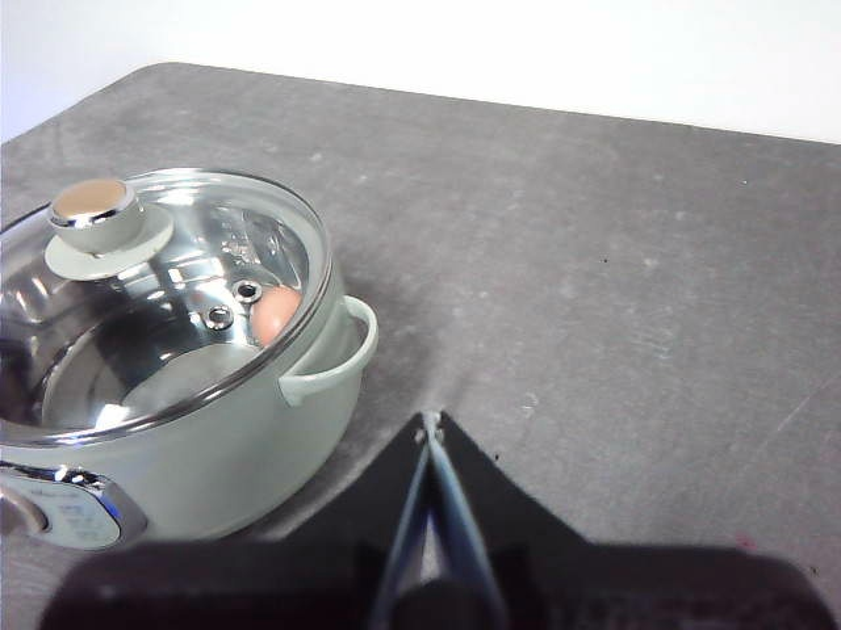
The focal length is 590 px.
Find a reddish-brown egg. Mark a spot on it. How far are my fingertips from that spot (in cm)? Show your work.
Where the fingertips would meet: pixel (430, 427), depth ≈ 13.4 cm
Reddish-brown egg: pixel (273, 316), depth ≈ 41.5 cm
Forward = object depth - fingertip depth = 41.5 - 13.4 = 28.1 cm
Right of the fingertips ≈ -11.0 cm
Down from the fingertips ≈ -2.3 cm
Distance = sqrt(forward^2 + right^2 + down^2) = sqrt(28.1^2 + (-11.0)^2 + (-2.3)^2) = 30.3 cm
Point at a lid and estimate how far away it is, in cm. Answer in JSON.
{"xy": [159, 289], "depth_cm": 42.7}
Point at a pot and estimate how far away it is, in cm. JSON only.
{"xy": [197, 446], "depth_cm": 30.1}
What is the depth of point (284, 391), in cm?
32.1
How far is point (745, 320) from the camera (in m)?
0.485
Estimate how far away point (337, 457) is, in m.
0.420
